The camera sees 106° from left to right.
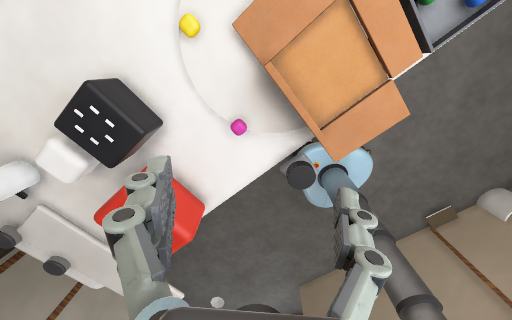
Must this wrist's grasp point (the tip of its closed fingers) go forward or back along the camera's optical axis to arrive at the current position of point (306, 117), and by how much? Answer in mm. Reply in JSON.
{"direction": "forward", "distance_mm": 197}

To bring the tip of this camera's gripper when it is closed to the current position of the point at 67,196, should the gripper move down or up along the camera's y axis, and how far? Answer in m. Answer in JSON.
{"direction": "down", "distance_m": 0.082}

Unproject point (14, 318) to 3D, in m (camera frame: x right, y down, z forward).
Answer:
(-2.014, 1.322, 1.629)

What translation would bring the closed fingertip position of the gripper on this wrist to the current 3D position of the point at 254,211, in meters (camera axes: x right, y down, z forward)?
(-0.013, 0.443, 1.619)

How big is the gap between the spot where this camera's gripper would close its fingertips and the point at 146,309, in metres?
0.099

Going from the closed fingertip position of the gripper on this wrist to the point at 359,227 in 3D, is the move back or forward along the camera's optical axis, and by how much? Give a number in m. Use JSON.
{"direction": "back", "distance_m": 0.039}

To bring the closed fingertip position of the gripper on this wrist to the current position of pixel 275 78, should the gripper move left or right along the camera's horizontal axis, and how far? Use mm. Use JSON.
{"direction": "right", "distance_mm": 32}

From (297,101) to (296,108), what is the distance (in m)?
0.012

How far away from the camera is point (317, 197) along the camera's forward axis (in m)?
1.367

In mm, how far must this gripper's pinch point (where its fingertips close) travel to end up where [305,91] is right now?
328

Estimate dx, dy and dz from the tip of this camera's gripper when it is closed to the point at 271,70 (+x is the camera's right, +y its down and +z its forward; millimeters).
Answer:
(25, -164, 166)

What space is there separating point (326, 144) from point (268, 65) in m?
0.172

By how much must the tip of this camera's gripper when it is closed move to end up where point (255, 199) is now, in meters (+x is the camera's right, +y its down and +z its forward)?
(-0.004, 0.323, 1.562)

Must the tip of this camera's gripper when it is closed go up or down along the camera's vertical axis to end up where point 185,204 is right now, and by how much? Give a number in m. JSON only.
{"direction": "down", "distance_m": 0.088}

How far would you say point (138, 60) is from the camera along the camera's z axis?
0.400 meters

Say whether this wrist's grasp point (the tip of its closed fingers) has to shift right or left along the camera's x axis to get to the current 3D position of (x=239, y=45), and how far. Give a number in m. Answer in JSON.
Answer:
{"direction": "left", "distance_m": 0.031}

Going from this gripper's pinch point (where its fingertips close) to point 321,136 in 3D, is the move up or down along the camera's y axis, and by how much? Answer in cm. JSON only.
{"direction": "up", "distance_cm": 6.5}

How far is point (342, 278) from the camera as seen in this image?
194.9cm

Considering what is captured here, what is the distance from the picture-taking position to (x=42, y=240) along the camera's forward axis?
1.994 feet
